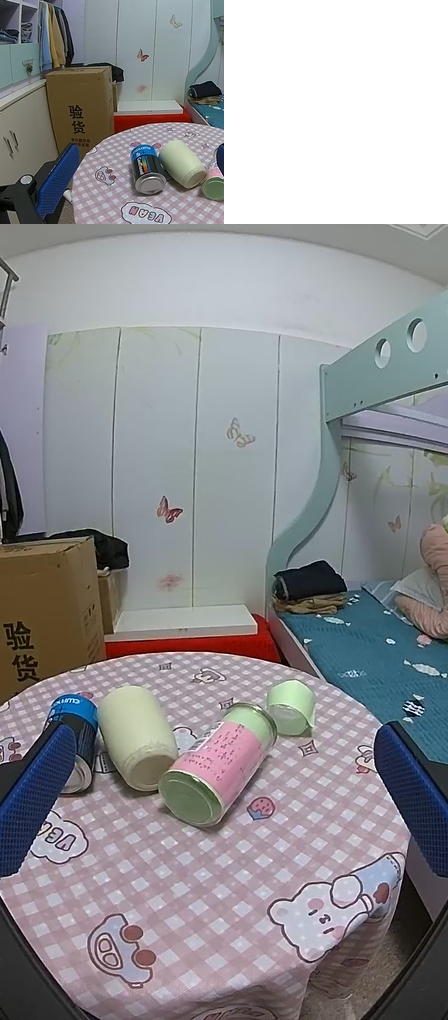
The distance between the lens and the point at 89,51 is 1.8 m.
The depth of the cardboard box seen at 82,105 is 1.2 m.
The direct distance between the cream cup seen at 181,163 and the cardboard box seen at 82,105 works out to 0.9 m.
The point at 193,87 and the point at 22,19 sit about 1.7 m from each other.
